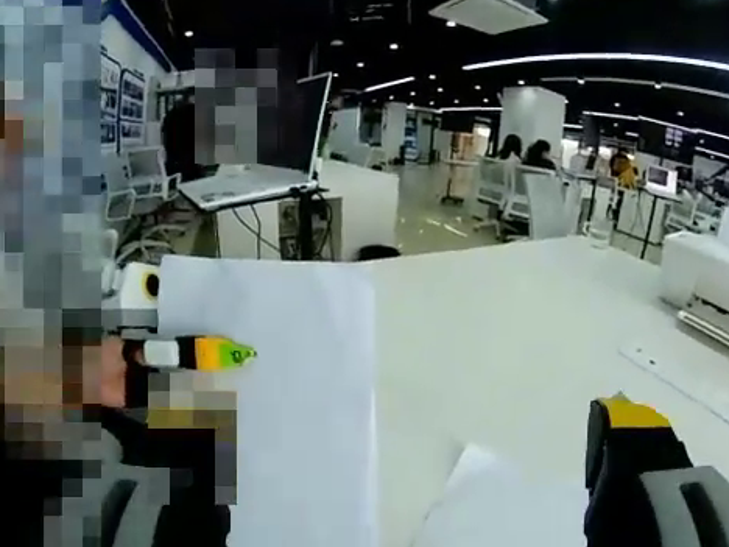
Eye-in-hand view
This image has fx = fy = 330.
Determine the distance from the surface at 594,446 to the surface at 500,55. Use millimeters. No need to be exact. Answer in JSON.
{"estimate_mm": 5265}
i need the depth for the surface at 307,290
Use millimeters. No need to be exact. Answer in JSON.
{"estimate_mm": 265}
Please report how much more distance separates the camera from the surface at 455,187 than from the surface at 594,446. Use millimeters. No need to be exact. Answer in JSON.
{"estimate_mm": 5069}
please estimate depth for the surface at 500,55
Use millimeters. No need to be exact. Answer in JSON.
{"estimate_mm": 3746}
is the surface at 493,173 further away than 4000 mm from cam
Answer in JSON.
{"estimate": false}
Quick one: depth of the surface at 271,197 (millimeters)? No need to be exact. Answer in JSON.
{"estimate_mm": 630}
